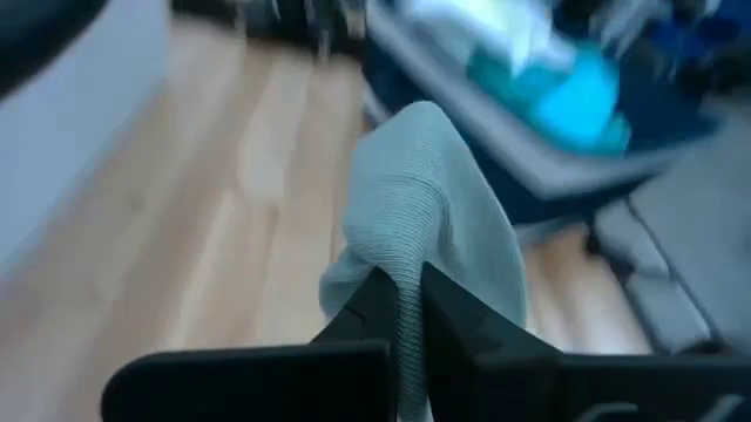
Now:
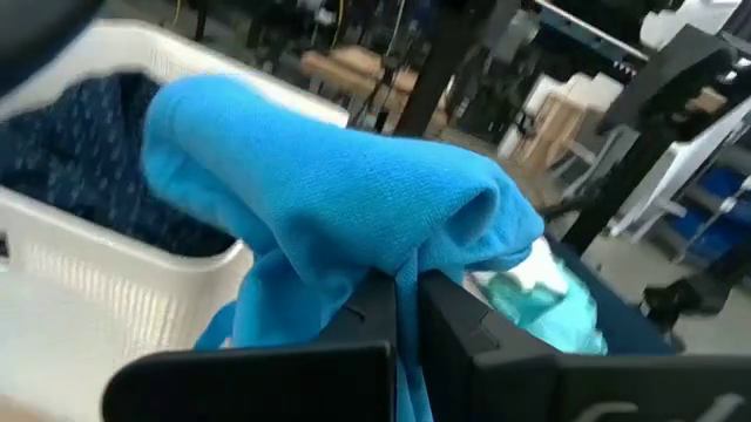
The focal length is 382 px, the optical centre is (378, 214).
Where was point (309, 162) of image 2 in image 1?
moved
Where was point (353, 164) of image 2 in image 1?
moved
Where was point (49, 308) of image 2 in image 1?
out of view
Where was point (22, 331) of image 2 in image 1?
out of view
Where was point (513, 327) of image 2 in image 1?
on the gripper
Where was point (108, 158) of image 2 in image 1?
out of view
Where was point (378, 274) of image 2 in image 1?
on the gripper
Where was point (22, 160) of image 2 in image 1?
out of view
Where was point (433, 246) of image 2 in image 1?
moved
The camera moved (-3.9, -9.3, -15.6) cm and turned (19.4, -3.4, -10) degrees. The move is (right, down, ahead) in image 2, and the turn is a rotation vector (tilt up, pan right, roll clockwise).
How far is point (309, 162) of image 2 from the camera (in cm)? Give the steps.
Same point in image 1: it moved, so can't triangulate
Depth by eye ≈ 9.9 cm
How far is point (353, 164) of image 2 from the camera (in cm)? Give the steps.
Same point in image 1: it moved, so can't triangulate
Depth by eye ≈ 9.5 cm
